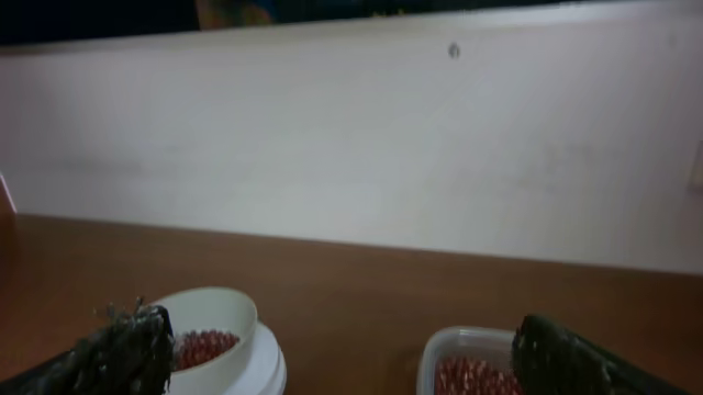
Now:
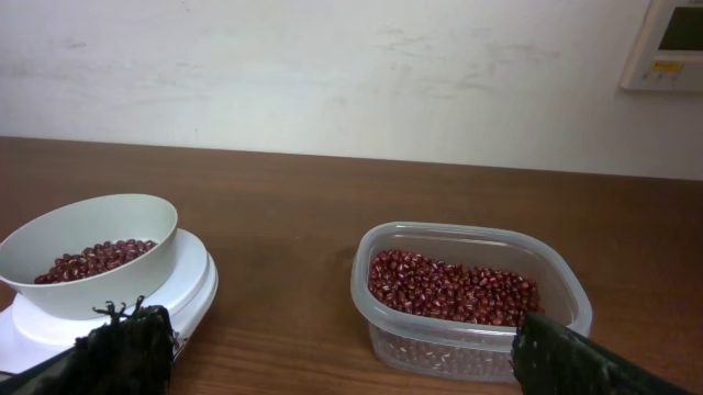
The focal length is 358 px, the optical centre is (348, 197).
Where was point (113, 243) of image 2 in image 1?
[198, 332]
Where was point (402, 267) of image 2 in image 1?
[467, 377]
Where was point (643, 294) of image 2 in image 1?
out of view
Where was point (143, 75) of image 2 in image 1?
[229, 173]
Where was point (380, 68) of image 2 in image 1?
[439, 168]
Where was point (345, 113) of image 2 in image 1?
[406, 208]
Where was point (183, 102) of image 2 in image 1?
[260, 196]
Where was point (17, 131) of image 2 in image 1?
[124, 218]
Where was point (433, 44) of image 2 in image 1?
[489, 146]
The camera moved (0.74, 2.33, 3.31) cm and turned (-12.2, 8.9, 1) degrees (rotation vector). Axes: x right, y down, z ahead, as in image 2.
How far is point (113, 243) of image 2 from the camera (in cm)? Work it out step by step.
Match in image 1: (198, 332)
Lens distortion: small
Corrected for the turn = (198, 332) rotated by (12.2, -8.9, -1) degrees = (141, 260)
Shift in x = 141 - 113 = 28 px
Pixels from centre = 141 - 348 = -207 px
Depth = (focal length * move right - pixels from centre * move ahead) / shift = (358 * 0.74 - (-207) * 3.31) / 28 = (264.92 - (-685.17)) / 28 = 950.09 / 28 = 33.9 cm
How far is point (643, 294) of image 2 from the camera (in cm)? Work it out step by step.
Match in image 1: out of view, so can't triangulate
Depth by eye ≈ 34.8 cm
